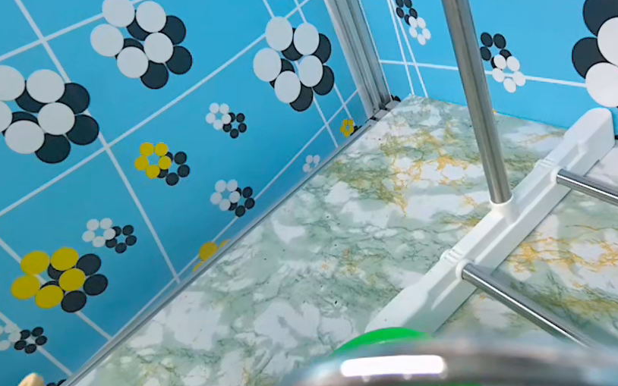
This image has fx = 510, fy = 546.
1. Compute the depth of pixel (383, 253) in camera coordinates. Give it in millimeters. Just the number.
609
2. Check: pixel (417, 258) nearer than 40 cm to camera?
nope
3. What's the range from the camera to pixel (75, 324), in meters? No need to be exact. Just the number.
0.75
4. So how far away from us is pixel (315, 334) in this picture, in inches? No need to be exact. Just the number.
22
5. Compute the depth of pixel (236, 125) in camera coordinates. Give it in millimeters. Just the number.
806
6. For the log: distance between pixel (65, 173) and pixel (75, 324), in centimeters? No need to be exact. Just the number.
19
